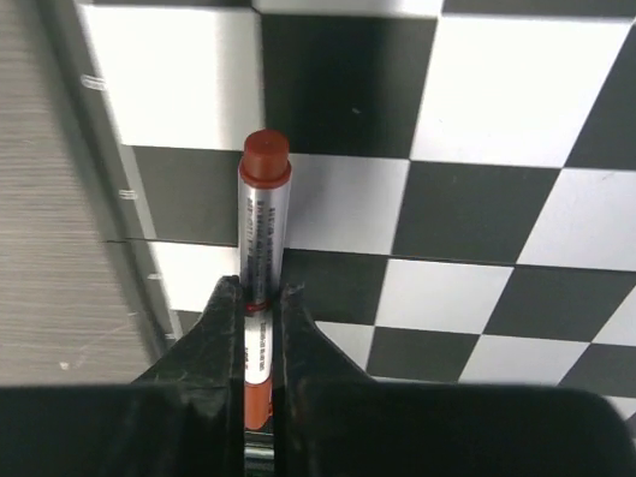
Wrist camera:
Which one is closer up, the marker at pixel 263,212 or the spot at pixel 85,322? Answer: marker at pixel 263,212
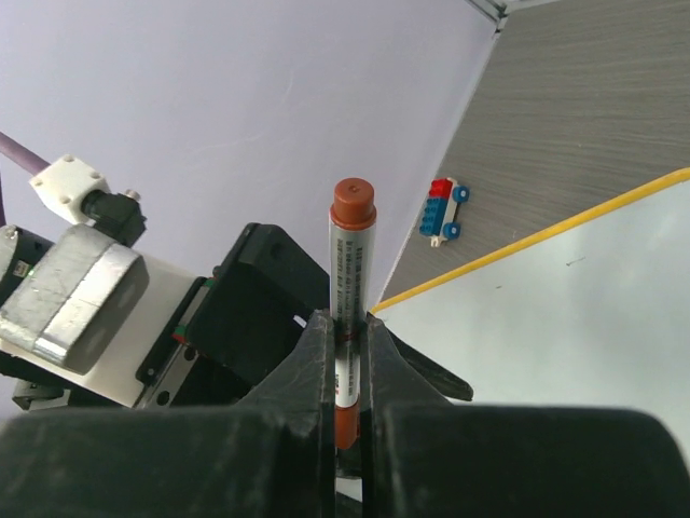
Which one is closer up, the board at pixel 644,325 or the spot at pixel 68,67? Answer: board at pixel 644,325
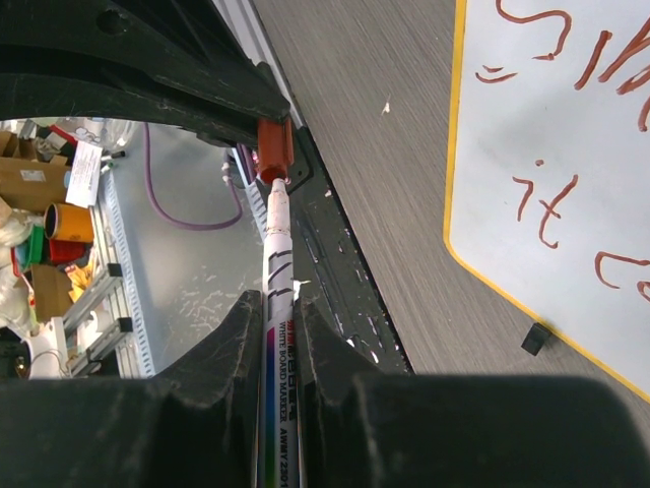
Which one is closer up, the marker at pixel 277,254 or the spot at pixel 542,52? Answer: marker at pixel 277,254
